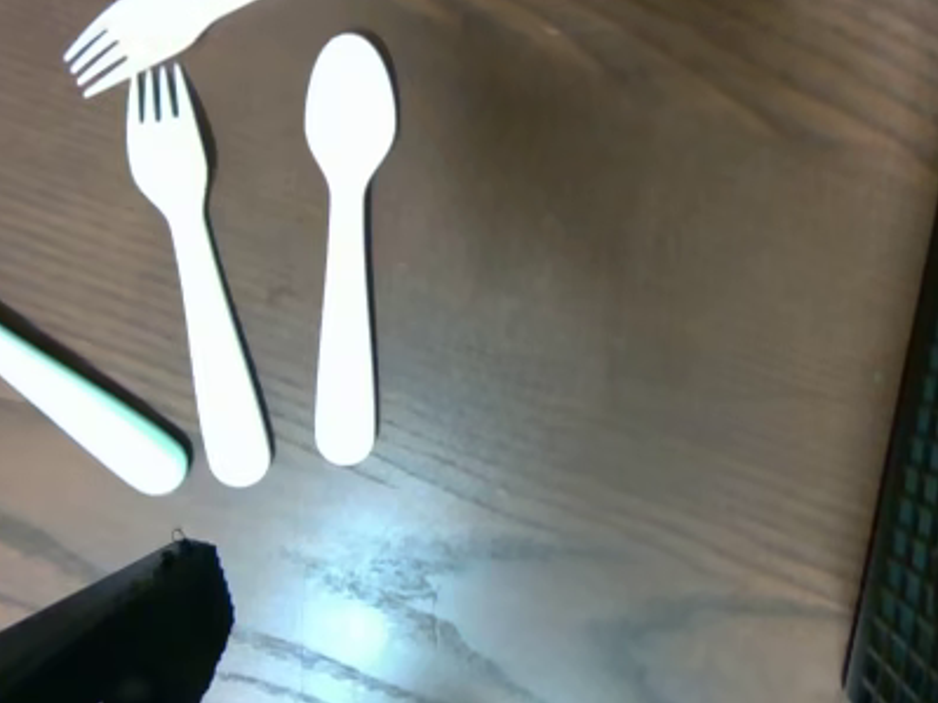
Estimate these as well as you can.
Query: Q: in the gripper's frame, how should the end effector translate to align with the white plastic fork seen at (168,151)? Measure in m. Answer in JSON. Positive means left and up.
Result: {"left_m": 0.152, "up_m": 0.002}
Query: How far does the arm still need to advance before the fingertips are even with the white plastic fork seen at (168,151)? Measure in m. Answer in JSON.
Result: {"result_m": 0.212}
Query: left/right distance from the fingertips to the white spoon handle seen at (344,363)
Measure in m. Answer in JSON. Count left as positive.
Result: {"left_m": 0.088}
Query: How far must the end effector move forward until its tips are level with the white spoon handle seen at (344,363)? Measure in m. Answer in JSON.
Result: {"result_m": 0.187}
